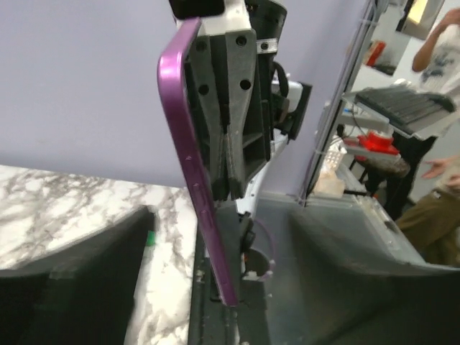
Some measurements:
The gap from the gripper tips to the purple phone @ [169, 72] is around 8.3 centimetres.
